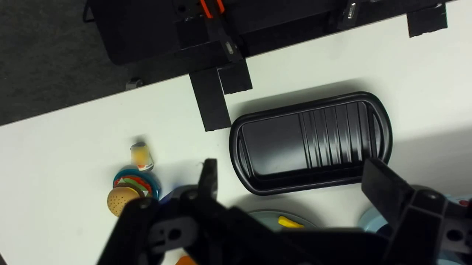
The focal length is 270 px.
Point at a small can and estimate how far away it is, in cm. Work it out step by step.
Position in the image: (141, 157)
Opposite edges: (136, 143), (146, 171)
Apparent size = √((146 − 136)² + (171 − 143)²) = 30 px
True size ≈ 5.7 cm
Distance = focal length × true size / apparent size = 270 × 5.7 / 30 = 51.3 cm
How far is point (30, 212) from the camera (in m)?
0.625
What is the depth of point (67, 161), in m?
0.565
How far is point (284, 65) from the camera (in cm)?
44.0
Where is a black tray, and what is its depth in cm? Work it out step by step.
Position in the image: (302, 144)
Opposite edges: (232, 162), (391, 130)
Apparent size = √((391 − 232)² + (162 − 130)²) = 162 px
True size ≈ 26.3 cm
Distance = focal length × true size / apparent size = 270 × 26.3 / 162 = 43.8 cm
